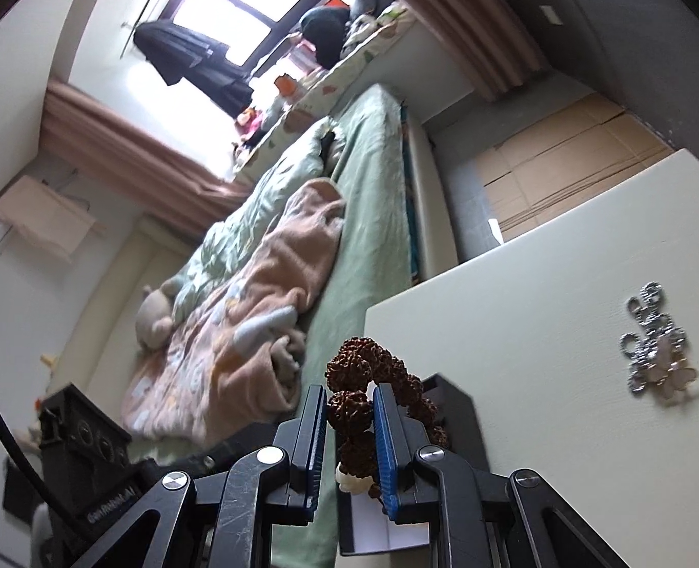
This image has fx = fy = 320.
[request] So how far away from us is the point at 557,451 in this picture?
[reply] 15.4 cm, roughly.
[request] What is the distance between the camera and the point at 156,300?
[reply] The point at 156,300 sits about 143.0 cm away.
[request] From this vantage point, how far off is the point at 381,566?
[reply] It's about 18.1 cm away.
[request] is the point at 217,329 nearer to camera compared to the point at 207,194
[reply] Yes.
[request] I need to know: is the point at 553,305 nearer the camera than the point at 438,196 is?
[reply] Yes.
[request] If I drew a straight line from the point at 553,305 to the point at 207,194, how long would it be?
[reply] Just about 208.9 cm.
